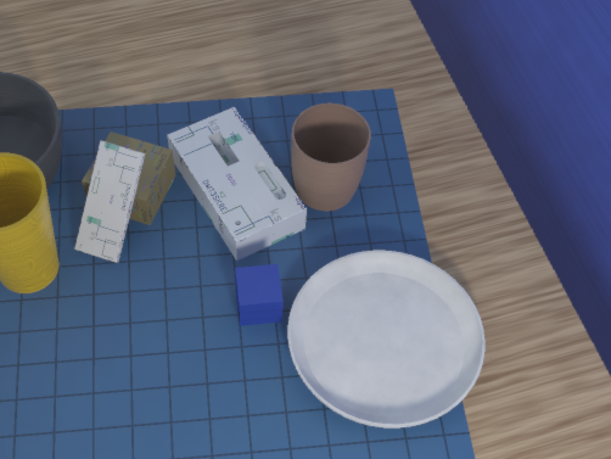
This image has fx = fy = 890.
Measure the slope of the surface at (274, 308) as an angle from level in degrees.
89
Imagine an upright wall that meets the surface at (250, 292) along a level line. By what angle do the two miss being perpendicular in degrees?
0
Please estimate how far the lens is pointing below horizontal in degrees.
56
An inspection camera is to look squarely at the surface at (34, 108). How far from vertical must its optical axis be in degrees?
77
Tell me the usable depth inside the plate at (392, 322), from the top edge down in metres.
0.015
